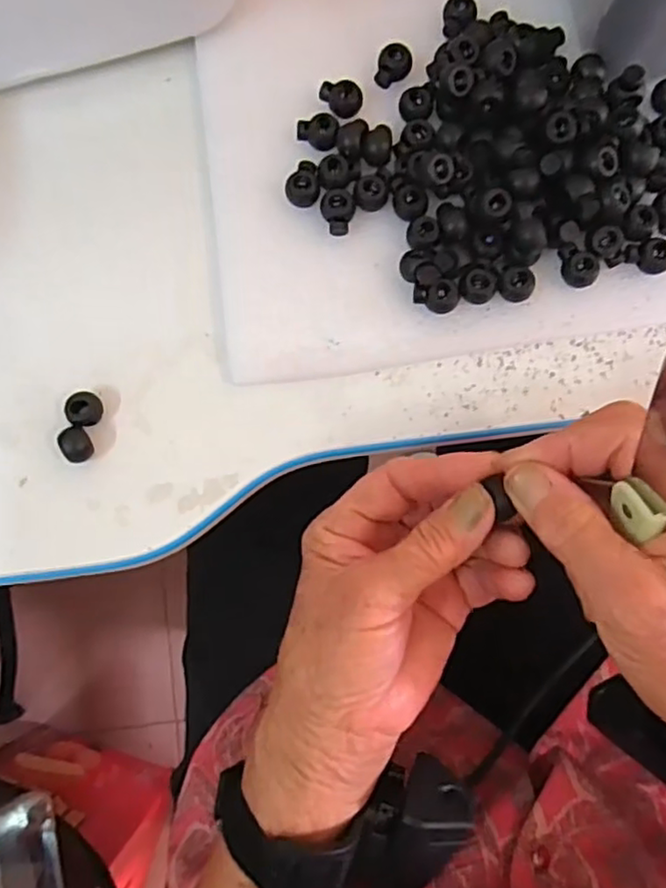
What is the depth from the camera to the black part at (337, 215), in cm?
32.9
